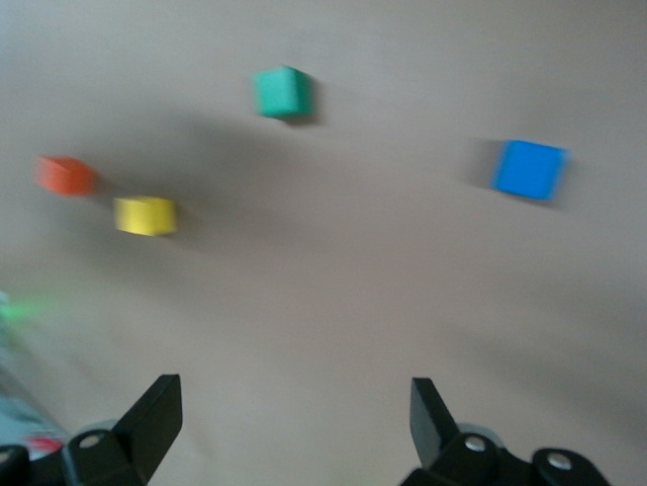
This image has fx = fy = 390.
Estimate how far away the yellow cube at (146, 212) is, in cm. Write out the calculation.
Actual span ≈ 5.9 cm
Opposite edges: (146, 196), (146, 235)
Span in the image = 235 − 196 = 39 px
Distance from the camera = focal length × actual span ÷ span in the image = 390 × 5.9 ÷ 39 = 59.0 cm
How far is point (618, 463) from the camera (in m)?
0.441
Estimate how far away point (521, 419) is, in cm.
47.4
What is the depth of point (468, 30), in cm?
41.1
